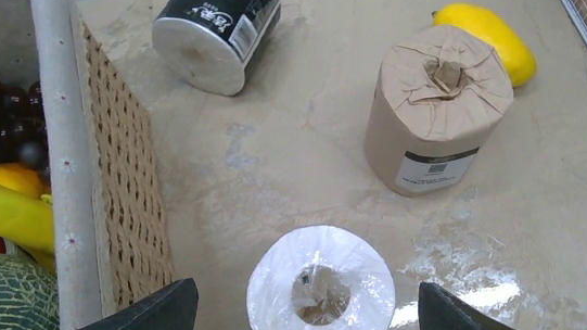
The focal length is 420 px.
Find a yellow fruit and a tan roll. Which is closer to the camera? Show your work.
Yellow fruit: pixel (477, 21), depth ≈ 43.0 cm
Tan roll: pixel (444, 89), depth ≈ 34.2 cm
Comparison: 34.2 < 43.0
Closer to the camera: tan roll
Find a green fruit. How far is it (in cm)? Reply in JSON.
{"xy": [16, 301], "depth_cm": 20.0}
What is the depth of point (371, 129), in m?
0.387
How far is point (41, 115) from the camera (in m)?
0.357
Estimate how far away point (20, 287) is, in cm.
20.6
